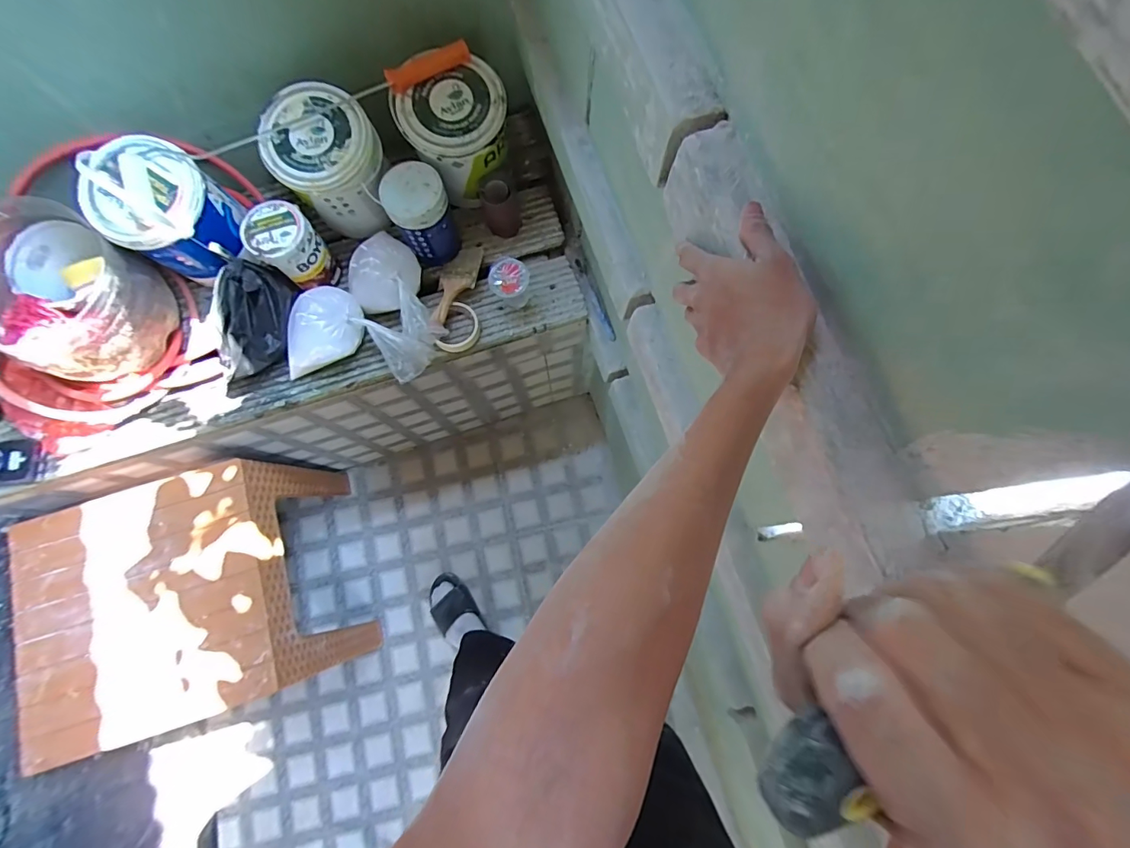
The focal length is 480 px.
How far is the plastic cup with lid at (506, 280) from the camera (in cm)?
90.9
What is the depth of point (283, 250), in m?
0.84
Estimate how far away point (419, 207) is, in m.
0.84
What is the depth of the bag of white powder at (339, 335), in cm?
87.6
